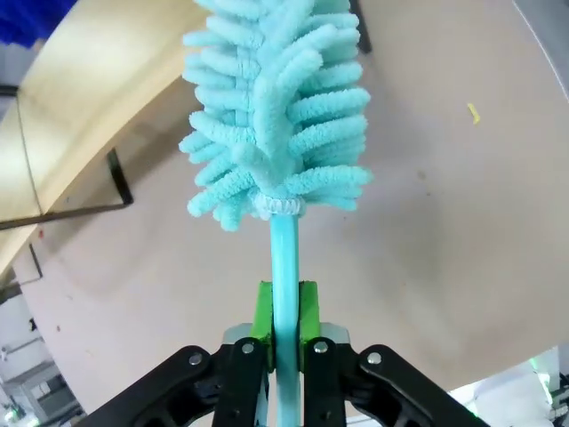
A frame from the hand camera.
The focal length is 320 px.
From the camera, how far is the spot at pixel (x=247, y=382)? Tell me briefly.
The spot at pixel (x=247, y=382) lies at roughly 8.6 centimeters from the camera.

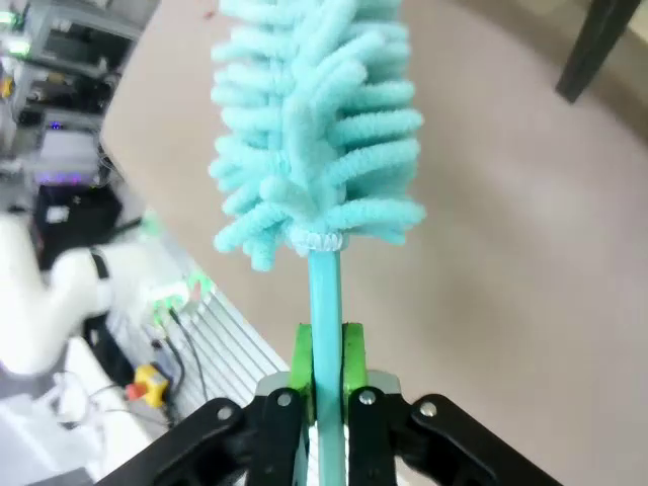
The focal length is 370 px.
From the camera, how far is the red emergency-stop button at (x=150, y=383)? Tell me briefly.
The red emergency-stop button at (x=150, y=383) lies at roughly 72.5 centimeters from the camera.

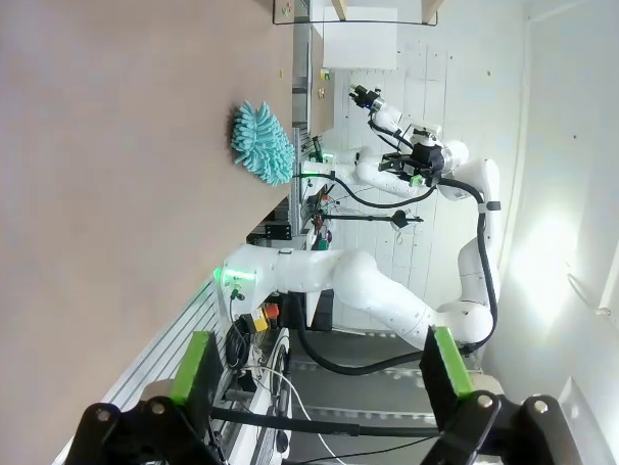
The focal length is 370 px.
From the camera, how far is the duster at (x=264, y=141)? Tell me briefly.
The duster at (x=264, y=141) lies at roughly 65.8 centimeters from the camera.

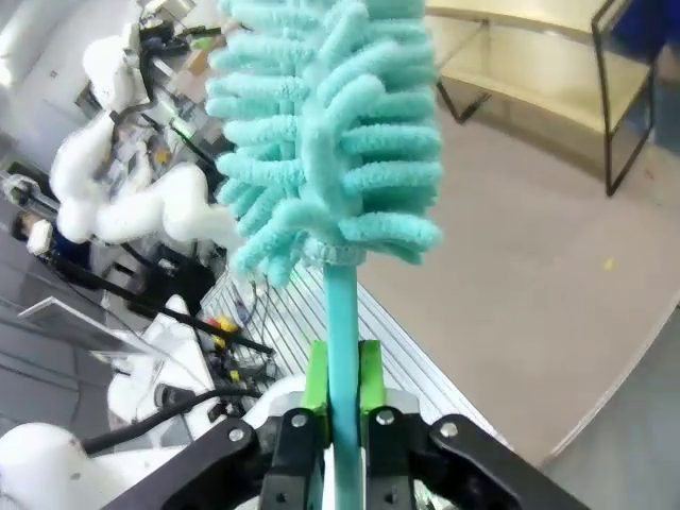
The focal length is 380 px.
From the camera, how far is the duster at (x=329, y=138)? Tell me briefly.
The duster at (x=329, y=138) lies at roughly 9.0 centimeters from the camera.

